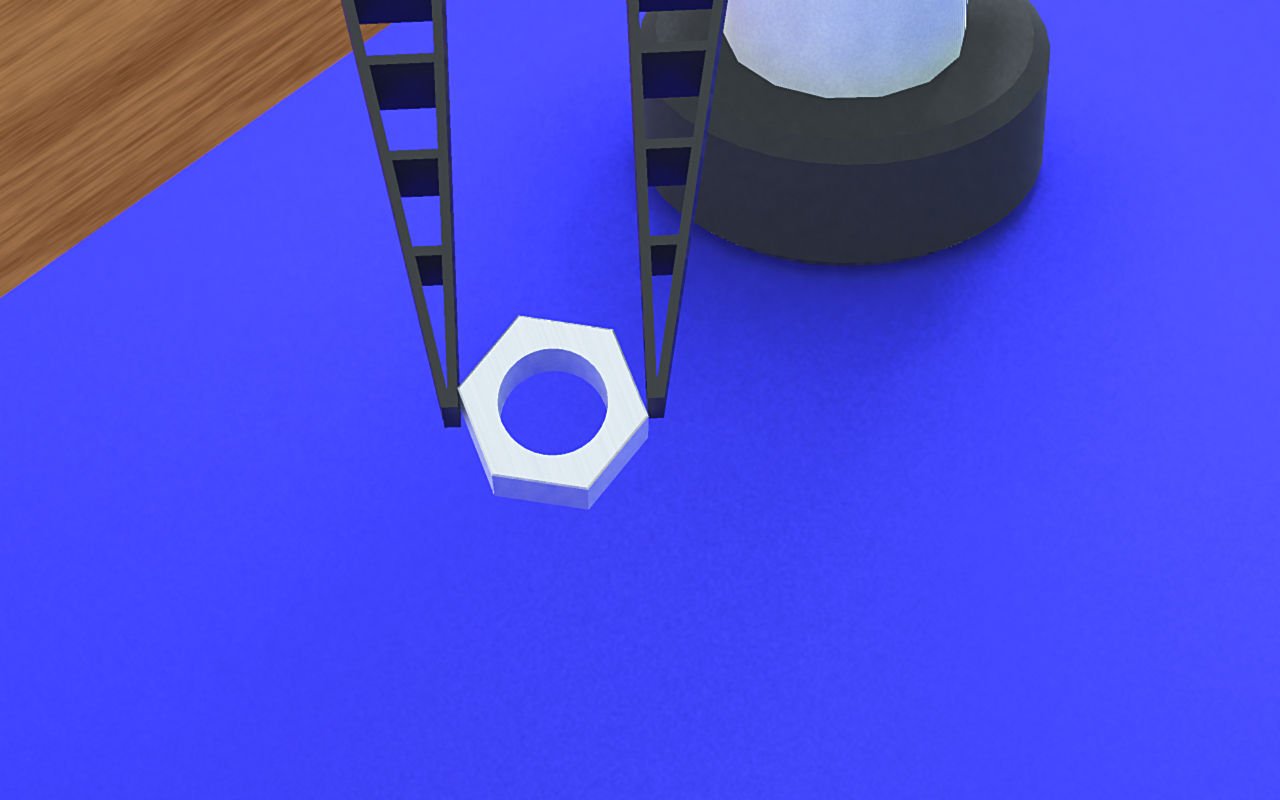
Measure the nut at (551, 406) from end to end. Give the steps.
Physical size ≈ 3.1 cm
Edges: (516, 318), (591, 505)
Size in pixels = √((591 − 516)² + (505 − 318)²) = 201 px
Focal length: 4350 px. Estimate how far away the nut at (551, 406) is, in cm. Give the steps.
Depth = focal length × physical size ÷ size in pixels = 4350 × 3.1 ÷ 201 = 67.1 cm
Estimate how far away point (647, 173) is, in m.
0.68
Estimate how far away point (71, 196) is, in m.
1.49
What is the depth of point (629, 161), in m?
1.01
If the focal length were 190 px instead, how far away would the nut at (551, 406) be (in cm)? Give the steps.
Depth = focal length × physical size ÷ size in pixels = 190 × 3.1 ÷ 201 = 2.9 cm
